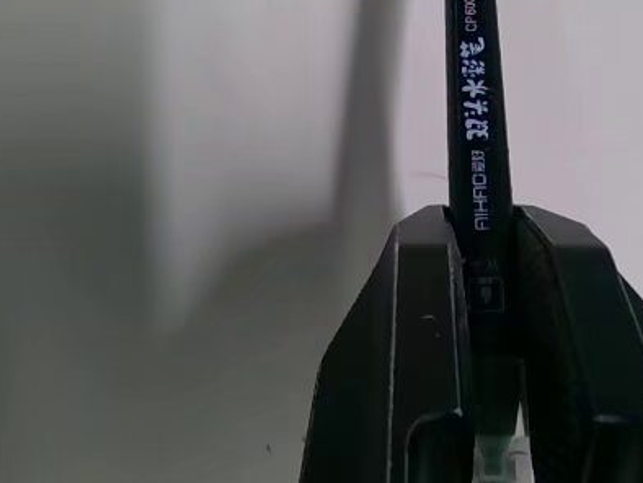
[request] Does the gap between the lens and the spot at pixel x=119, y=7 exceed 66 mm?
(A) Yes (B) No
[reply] (A)
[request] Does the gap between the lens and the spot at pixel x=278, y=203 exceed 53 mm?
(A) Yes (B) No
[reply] (A)
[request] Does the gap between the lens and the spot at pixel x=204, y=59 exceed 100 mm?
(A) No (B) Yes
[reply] (B)
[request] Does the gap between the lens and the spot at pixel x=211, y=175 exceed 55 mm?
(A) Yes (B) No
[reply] (A)
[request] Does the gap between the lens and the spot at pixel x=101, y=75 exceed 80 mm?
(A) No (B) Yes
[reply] (B)
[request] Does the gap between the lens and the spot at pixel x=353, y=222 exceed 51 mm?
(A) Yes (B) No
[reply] (A)
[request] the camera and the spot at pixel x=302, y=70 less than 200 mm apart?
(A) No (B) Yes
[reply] (B)
